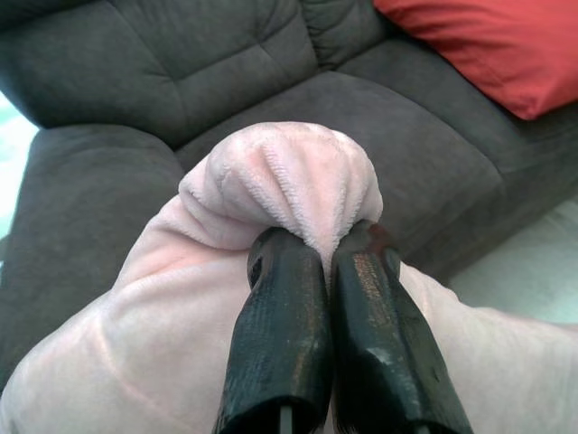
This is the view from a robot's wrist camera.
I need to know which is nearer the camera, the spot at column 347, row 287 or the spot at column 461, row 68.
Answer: the spot at column 347, row 287
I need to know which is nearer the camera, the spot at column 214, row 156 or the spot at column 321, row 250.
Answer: the spot at column 321, row 250
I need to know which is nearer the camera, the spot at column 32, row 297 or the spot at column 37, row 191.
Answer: the spot at column 32, row 297
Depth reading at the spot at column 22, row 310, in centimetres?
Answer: 39.8 centimetres
